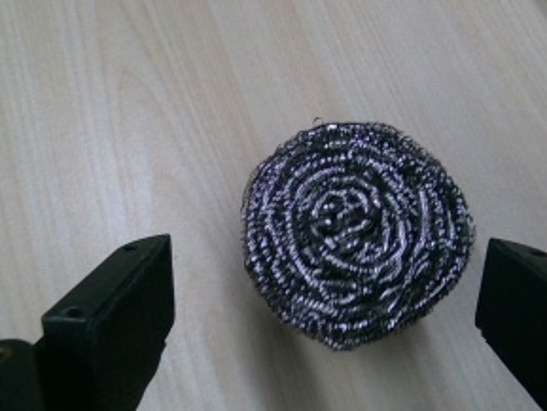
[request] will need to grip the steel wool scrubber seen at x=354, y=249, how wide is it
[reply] roughly 5.7 cm
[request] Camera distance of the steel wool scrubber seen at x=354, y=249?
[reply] roughly 10.1 cm
